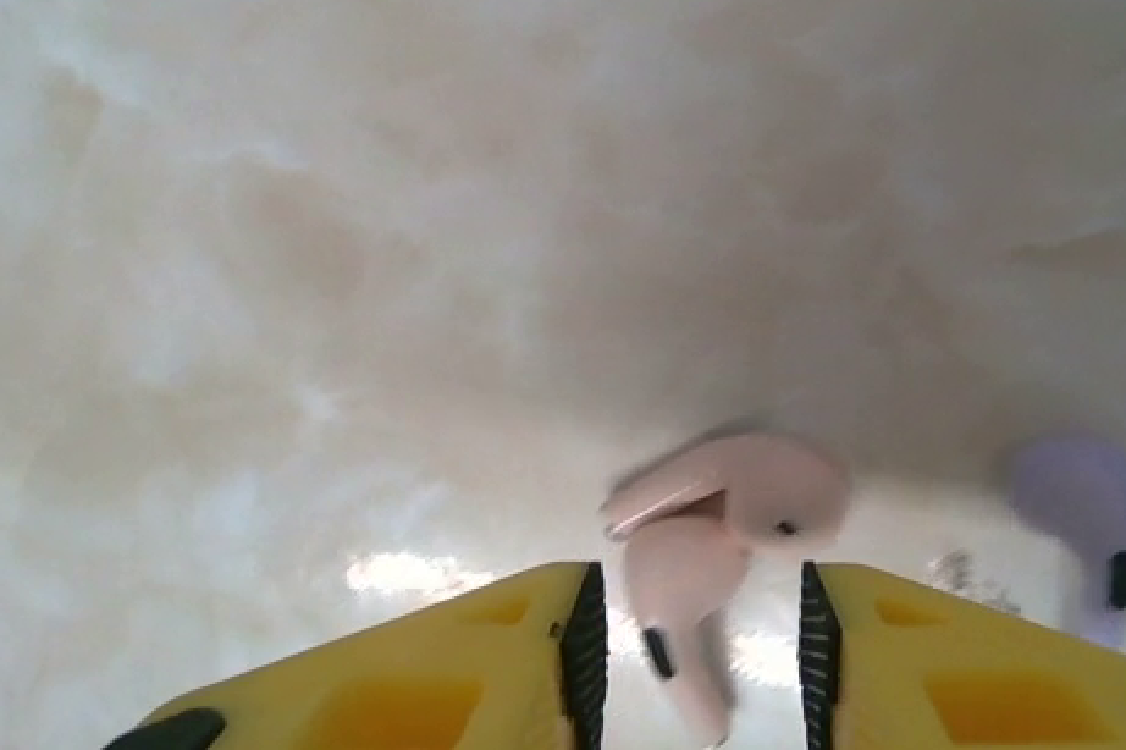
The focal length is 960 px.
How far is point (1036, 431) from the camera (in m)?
0.12
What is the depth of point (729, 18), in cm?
12.6
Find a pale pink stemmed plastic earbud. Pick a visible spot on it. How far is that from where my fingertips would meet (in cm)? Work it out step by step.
Where the fingertips would meet: at (705, 610), depth ≈ 9.3 cm
Pale pink stemmed plastic earbud: at (773, 492), depth ≈ 12.9 cm
Forward = object depth - fingertip depth = 12.9 - 9.3 = 3.6 cm
Right of the fingertips ≈ 0.9 cm
Down from the fingertips ≈ -0.3 cm
Straight-line distance = √(forward² + right² + down²) = √(3.6² + 0.9² + (-0.3)²) = 3.7 cm
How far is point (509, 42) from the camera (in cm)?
13.1
